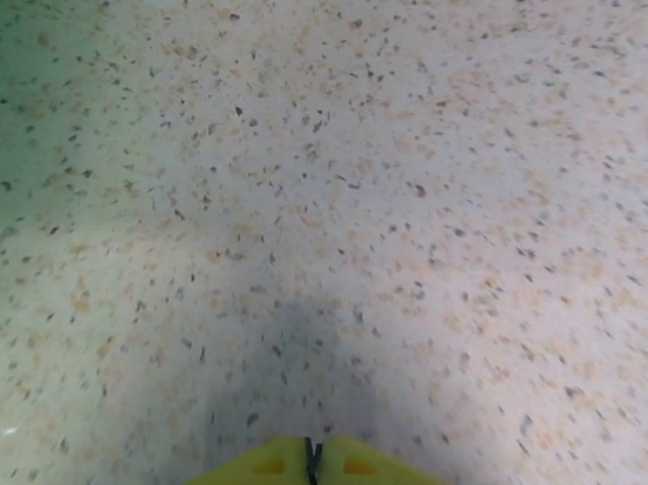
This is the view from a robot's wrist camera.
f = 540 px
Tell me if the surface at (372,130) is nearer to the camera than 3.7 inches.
nope

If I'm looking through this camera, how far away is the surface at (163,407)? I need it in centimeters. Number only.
16.2

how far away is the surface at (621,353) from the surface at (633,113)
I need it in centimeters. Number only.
8.1

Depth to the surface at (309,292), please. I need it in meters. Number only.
0.171

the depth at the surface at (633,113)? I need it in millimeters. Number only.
187

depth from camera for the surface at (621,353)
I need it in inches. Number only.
6.8

